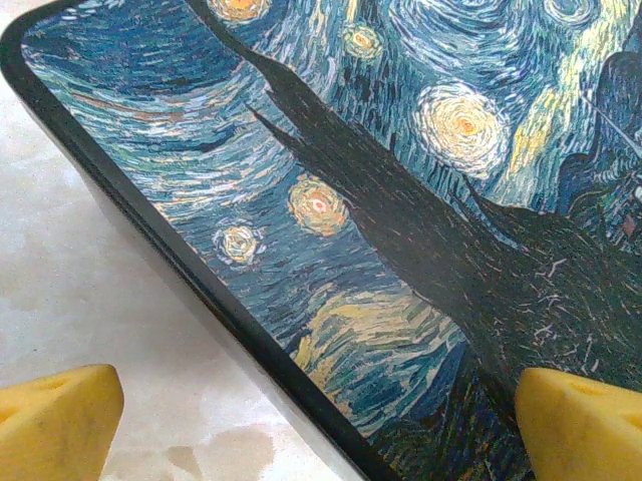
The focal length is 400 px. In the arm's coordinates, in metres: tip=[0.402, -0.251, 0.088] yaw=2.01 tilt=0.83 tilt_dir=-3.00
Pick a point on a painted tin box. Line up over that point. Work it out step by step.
Painted tin box: pixel (401, 200)
Going straight down, the gripper lands at: (317, 387)
Gap right in the picture ≈ 0.022 m
Gap up in the picture ≈ 0.048 m
Picture right, in the arm's axes = (cos(yaw), sin(yaw)) = (cos(2.01), sin(2.01)) = (-0.425, 0.905)
Picture up, in the arm's axes = (-sin(yaw), cos(yaw)) = (-0.905, -0.425)
Move = gap right * picture right + gap up * picture up = 0.022 * (-0.425, 0.905) + 0.048 * (-0.905, -0.425) = (-0.053, 0.000) m
New position = tip + move = (0.402, -0.251) + (-0.053, 0.000) = (0.349, -0.251) m
Length of the move = sqrt((-0.053)^2 + 0.000^2) = 0.053 m
Lined up to begin with (within 0.02 m)? 0.053 >= 0.02, so no
